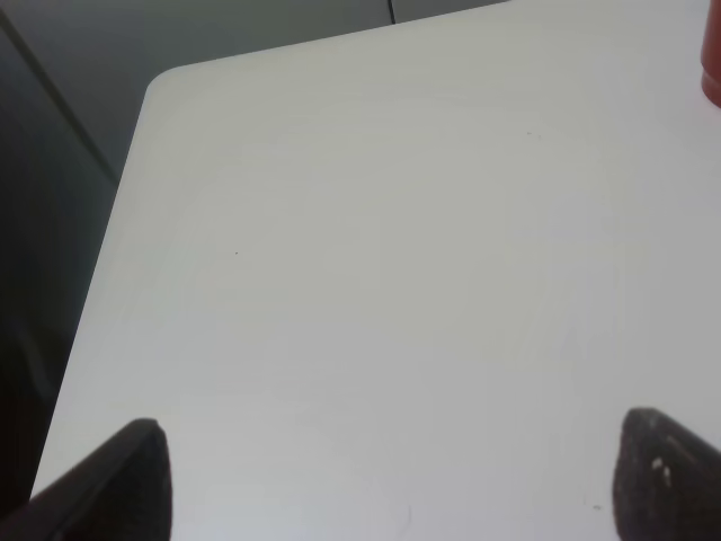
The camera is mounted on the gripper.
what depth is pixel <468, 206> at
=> Pixel <468, 206> sits about 47.2 centimeters away.
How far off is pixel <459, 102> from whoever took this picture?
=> That's 55.0 centimeters.
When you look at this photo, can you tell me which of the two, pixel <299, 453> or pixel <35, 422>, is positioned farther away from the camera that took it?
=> The more distant is pixel <35, 422>.
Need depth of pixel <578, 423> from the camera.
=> Approximately 35.8 centimeters.
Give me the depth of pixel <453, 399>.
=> The camera is 38.1 centimeters from pixel <453, 399>.
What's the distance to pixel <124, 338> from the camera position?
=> Approximately 46.5 centimeters.
